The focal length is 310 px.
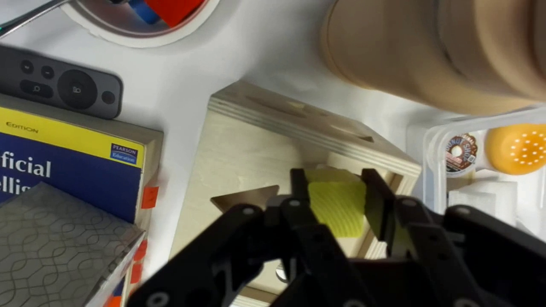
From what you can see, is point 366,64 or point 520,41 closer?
point 520,41

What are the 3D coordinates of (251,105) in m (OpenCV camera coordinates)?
(-0.014, -0.031, 0.200)

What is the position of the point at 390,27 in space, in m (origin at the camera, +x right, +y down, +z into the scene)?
(0.051, -0.056, 0.137)

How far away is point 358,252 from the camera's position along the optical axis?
0.232 meters

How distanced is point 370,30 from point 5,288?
0.900 ft

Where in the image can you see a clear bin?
[429,170]

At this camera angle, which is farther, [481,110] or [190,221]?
[190,221]

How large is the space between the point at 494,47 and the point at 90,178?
327 millimetres

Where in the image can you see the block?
[338,209]

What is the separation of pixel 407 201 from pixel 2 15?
0.387 meters

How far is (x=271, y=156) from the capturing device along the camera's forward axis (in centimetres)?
20.2

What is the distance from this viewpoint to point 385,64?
15.3 centimetres

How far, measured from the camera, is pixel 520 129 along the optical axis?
1.038 ft

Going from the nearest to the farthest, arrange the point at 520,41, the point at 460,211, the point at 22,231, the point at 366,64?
the point at 520,41
the point at 460,211
the point at 366,64
the point at 22,231

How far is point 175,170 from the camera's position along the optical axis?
34.9 centimetres

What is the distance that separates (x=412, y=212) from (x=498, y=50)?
0.200 ft

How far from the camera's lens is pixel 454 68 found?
0.368 ft

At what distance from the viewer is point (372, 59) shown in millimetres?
168

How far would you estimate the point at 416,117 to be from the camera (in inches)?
13.13
